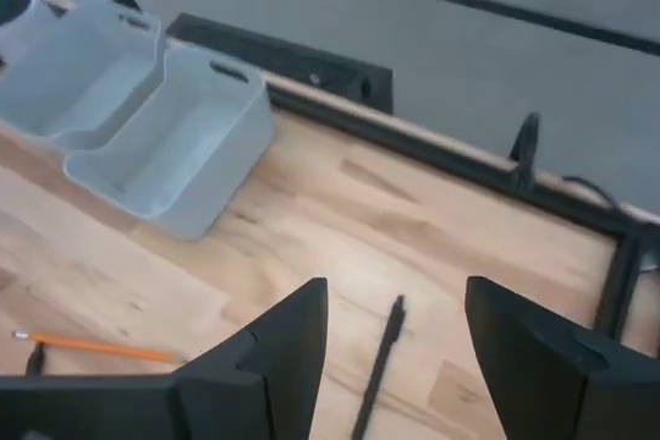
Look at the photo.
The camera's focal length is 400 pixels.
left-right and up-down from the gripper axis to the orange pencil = Left by 32.4 cm, then down by 19.6 cm
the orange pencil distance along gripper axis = 23.4 cm
